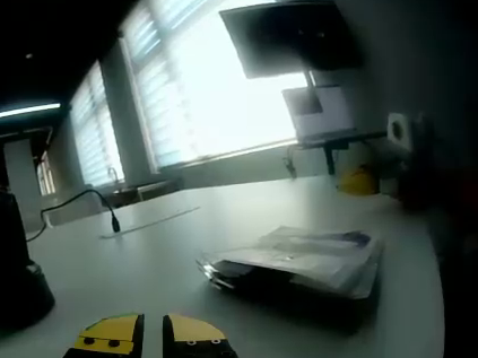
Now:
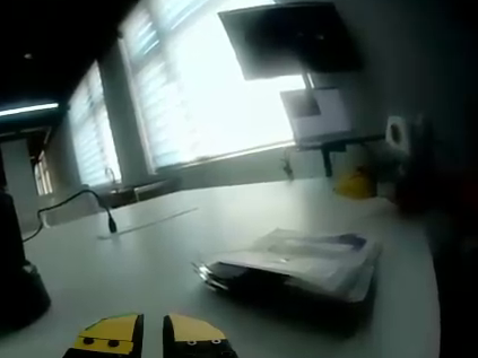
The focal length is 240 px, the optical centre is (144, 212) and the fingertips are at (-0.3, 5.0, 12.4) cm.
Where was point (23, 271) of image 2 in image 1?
[27, 271]
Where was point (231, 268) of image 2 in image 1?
[237, 266]
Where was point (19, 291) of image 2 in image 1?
[23, 291]
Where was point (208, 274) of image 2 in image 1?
[213, 273]
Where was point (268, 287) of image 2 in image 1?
[274, 285]
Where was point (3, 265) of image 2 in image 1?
[7, 266]
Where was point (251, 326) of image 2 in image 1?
[256, 325]
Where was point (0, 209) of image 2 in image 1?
[3, 210]
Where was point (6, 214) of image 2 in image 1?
[9, 214]
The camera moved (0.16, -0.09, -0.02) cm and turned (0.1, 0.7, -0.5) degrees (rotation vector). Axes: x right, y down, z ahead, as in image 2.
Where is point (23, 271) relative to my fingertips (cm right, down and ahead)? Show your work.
In image 1: (27, 271)
Lens distortion: too large to triangulate
Estimated depth ≈ 22.6 cm
Right of the camera ≈ -12.9 cm
Down from the camera ≈ 6.3 cm
From the fingertips = (right, down, depth) - fingertips = (-12.9, 6.3, 22.6) - (-0.3, 5.0, 12.4) = (-12.6, 1.3, 10.2) cm
Between the fingers? no
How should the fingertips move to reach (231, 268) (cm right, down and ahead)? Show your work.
In image 1: (237, 266)
Lens distortion: small
Without the rotation = (237, 266) rotated by (-0.1, -0.7, 0.5) degrees = (233, 267)
Shift in x = 233 - 231 = 2 px, too small to triangulate
Estimated depth ≈ 20.1 cm
Right of the camera ≈ 7.8 cm
Down from the camera ≈ 5.0 cm
From the fingertips = (right, down, depth) - fingertips = (7.8, 5.0, 20.1) - (-0.3, 5.0, 12.4) = (8.1, 0.0, 7.7) cm
Between the fingers? no
